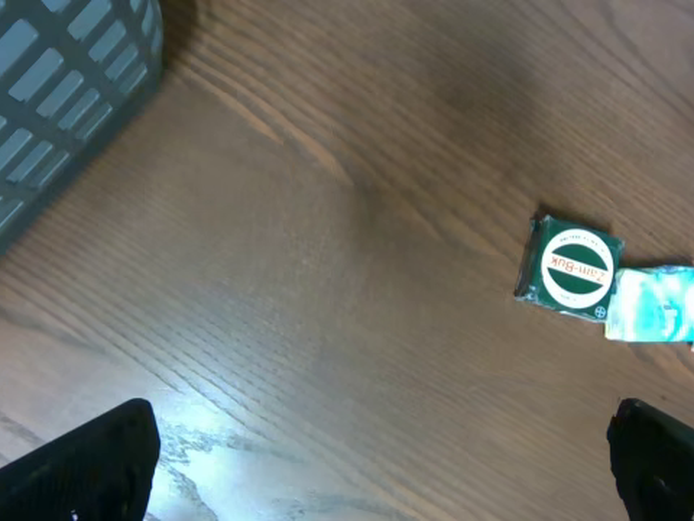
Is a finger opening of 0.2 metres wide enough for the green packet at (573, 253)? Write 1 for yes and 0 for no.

1

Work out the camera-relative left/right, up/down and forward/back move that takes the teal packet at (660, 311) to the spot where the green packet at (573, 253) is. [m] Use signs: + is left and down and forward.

[0.063, -0.041, -0.002]

